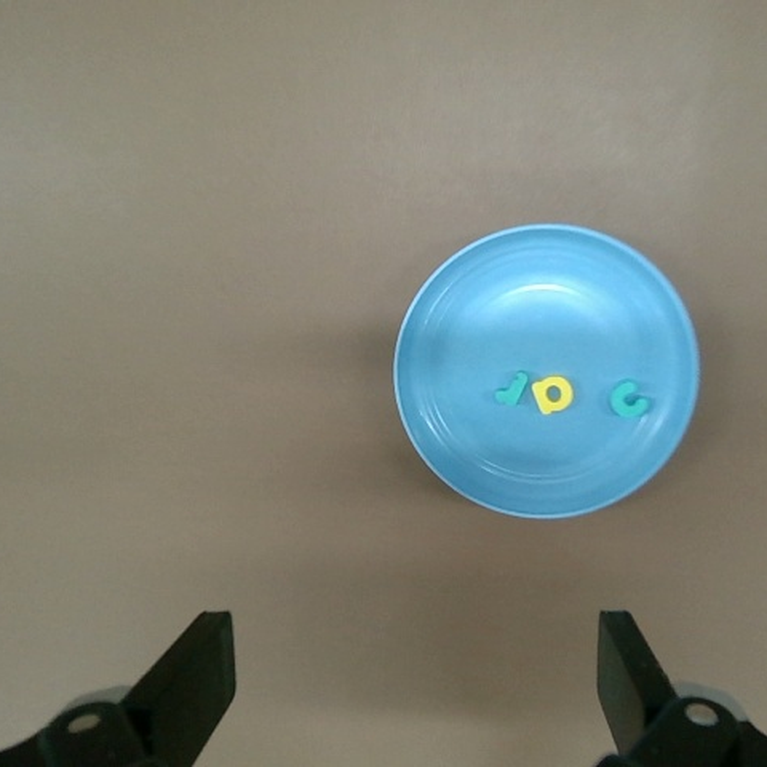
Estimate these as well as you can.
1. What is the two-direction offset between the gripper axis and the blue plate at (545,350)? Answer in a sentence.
Shift 2.8 inches right and 2.6 inches up.
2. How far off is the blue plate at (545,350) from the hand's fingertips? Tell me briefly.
Close to 11.1 inches.
